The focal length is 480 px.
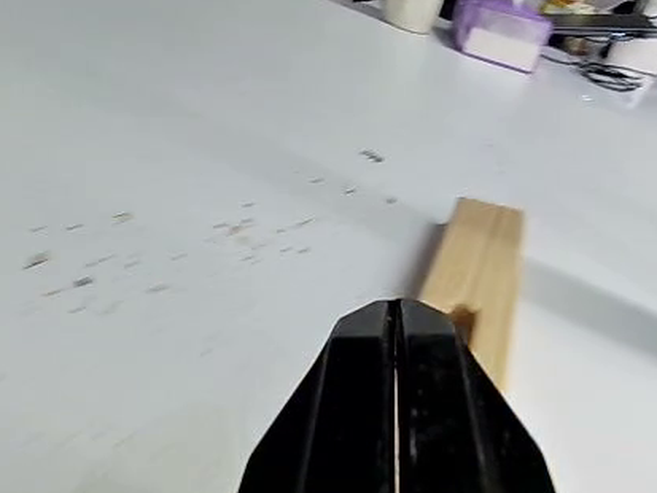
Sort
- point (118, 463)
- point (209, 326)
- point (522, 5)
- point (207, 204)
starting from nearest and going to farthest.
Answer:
point (118, 463) → point (209, 326) → point (207, 204) → point (522, 5)

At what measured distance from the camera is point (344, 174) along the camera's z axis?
260mm

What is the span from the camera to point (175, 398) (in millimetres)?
135

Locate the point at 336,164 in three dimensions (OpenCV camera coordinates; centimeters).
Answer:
(0.5, -4.4, 26.7)

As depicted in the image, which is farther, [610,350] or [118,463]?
[610,350]

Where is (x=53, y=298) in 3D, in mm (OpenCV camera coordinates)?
(-83, 16, 158)

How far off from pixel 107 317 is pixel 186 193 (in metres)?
0.077

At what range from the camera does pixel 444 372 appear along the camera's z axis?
2.63 inches

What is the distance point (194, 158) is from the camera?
9.48 inches

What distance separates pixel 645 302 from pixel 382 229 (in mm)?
130

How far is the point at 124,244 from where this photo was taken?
18.4cm

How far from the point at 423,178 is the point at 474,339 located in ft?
0.467

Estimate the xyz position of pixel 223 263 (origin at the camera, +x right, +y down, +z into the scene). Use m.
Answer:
(-0.039, 0.007, 0.185)

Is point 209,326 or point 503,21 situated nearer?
point 209,326

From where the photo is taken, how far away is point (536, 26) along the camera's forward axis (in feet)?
1.841

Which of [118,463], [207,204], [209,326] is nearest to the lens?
[118,463]

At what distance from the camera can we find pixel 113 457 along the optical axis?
119 millimetres

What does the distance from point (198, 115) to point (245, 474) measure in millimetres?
246

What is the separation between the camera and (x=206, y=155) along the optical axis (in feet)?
0.806

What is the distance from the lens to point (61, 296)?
15.9 centimetres

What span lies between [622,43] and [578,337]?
85.1cm

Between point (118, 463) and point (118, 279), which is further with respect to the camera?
point (118, 279)

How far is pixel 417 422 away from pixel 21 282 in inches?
5.74
